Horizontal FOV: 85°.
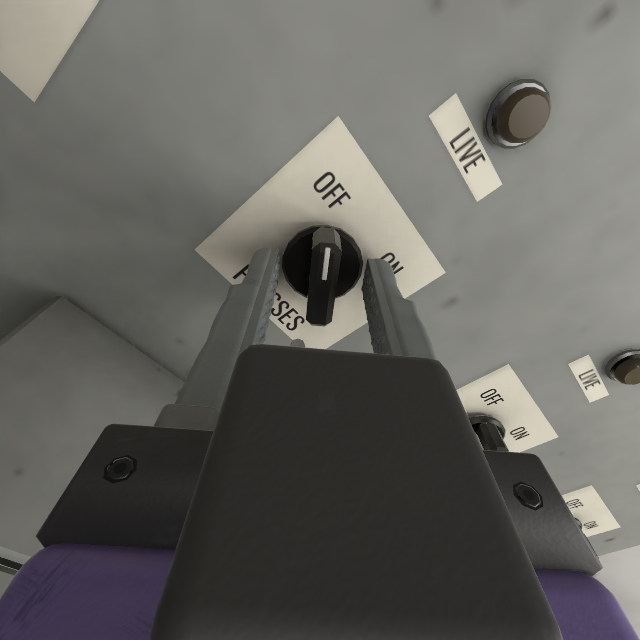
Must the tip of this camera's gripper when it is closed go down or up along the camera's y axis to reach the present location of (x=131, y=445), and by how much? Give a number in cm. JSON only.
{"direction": "down", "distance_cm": 4.6}

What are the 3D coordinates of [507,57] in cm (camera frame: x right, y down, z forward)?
(7.0, -9.8, 12.9)

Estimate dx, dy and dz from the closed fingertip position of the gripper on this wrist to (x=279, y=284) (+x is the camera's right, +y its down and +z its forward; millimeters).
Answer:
(-22, 6, 16)

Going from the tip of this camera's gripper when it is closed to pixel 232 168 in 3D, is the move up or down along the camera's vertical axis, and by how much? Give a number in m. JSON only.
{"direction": "up", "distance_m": 0.042}

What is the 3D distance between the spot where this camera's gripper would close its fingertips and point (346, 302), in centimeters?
3.0

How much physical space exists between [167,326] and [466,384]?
0.19m

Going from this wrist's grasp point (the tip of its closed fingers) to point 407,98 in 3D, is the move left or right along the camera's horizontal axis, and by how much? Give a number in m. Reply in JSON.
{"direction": "right", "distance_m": 0.034}

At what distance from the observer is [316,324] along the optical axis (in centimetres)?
15.9

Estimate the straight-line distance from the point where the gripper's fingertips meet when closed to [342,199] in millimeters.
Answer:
33

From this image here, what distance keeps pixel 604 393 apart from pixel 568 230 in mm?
128

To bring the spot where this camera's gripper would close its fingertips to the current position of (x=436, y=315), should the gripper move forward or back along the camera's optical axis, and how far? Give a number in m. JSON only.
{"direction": "forward", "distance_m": 0.027}

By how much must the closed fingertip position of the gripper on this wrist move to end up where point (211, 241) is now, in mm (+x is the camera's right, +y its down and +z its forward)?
(-54, -14, 3)

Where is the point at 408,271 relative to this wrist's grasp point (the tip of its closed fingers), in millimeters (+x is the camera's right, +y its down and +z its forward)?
(44, -1, 11)

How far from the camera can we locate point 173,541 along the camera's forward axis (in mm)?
48

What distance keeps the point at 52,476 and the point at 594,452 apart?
1.115ft

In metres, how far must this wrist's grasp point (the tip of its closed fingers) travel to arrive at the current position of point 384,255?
0.03

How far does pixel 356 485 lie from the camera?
0.03m

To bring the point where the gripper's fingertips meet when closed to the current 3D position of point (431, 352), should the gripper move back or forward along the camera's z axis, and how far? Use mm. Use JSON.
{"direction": "back", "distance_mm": 60}

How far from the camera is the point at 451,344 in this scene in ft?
0.67

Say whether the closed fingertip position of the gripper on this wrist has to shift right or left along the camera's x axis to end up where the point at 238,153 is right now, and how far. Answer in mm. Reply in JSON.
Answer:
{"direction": "left", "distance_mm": 36}
